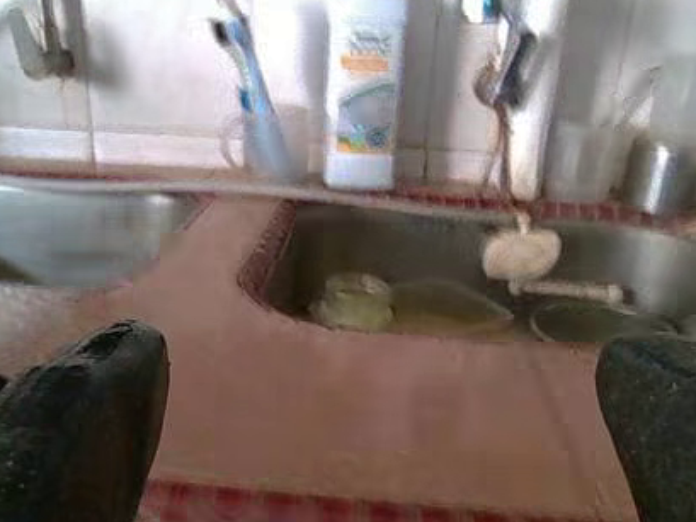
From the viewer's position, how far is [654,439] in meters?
0.09

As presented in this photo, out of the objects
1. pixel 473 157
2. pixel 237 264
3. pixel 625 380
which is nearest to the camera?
pixel 625 380

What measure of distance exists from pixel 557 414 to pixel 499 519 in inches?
3.24

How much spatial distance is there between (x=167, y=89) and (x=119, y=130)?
7.2 cm

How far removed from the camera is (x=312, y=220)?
651 millimetres

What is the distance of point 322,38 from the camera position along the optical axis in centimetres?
71.4

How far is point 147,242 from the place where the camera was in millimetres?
695

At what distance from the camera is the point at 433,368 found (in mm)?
344

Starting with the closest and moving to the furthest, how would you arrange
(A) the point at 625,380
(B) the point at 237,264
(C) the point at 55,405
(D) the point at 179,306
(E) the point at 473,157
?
(C) the point at 55,405, (A) the point at 625,380, (D) the point at 179,306, (B) the point at 237,264, (E) the point at 473,157

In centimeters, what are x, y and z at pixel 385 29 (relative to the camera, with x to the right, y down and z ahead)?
(3.3, -20.6, 63.0)

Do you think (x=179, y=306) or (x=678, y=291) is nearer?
(x=179, y=306)

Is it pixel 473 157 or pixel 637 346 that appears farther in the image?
pixel 473 157

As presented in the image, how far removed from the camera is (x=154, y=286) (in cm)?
43.7

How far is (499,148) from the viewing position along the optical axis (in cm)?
69.0

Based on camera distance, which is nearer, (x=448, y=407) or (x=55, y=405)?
(x=55, y=405)

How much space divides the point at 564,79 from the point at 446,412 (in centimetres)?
50.0

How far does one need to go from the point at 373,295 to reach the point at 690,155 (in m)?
0.36

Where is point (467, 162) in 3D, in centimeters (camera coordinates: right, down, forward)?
(12.5, -10.3, 73.8)

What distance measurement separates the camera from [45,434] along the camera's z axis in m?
0.07

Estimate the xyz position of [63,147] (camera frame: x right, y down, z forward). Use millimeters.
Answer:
(-320, -128, 767)

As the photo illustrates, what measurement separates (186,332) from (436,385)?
13.9cm

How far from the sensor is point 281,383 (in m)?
0.32
